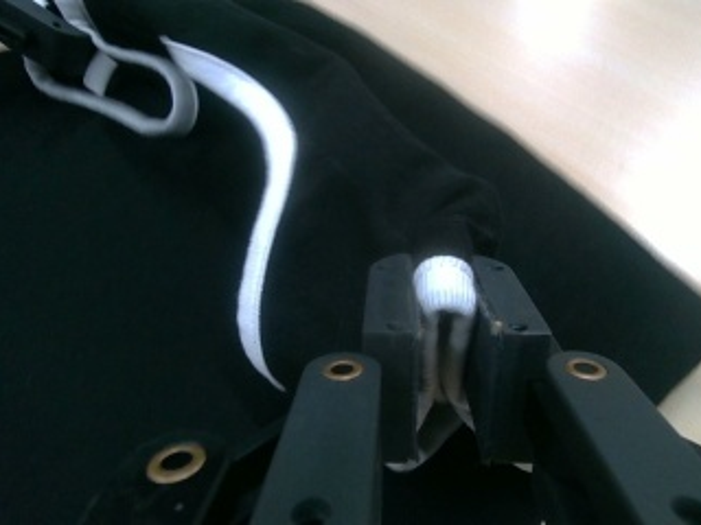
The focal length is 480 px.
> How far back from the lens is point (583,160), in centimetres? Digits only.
21.3
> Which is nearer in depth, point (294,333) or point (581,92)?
point (294,333)
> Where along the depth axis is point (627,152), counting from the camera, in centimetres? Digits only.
21.5
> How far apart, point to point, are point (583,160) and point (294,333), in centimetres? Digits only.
15.9
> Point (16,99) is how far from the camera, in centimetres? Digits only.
24.7
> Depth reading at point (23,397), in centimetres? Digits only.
14.6
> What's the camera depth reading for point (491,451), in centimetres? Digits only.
7.9
